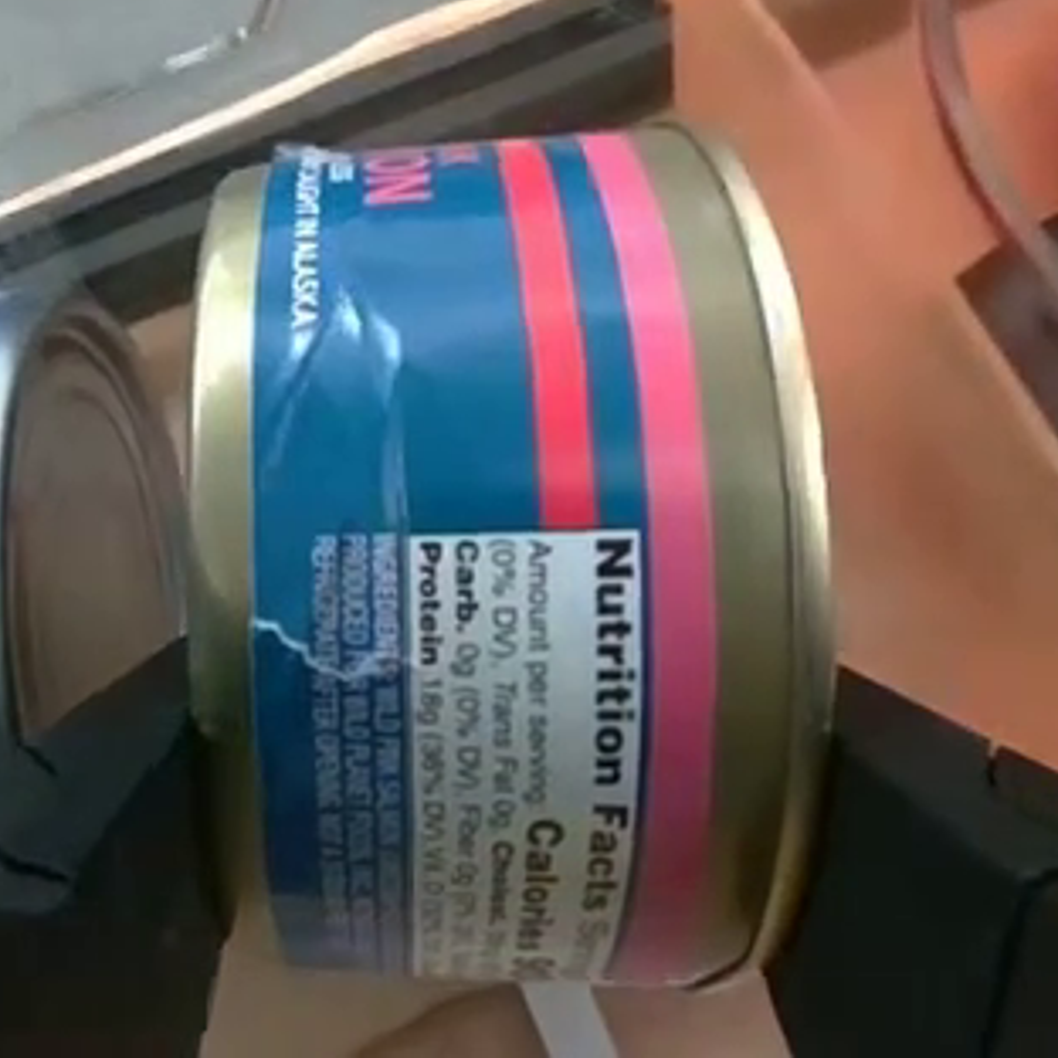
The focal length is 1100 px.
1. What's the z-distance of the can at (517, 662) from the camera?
The depth is 3.0 inches.
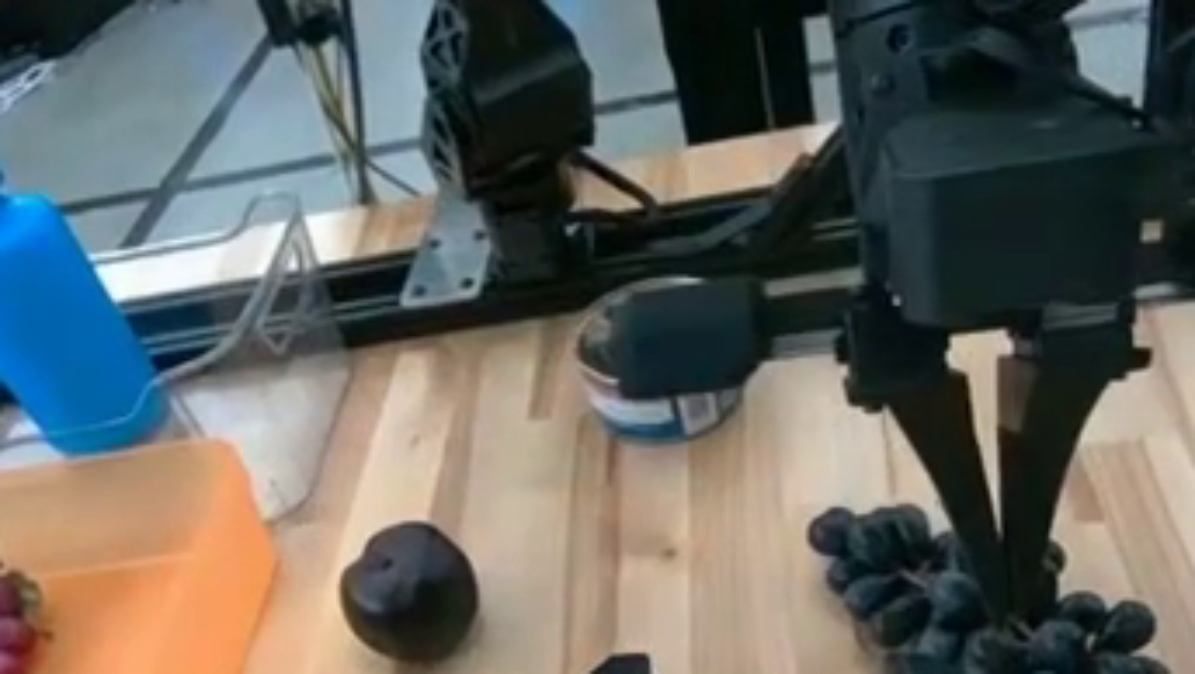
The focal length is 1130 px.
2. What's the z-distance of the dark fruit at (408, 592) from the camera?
The depth is 18.2 inches.
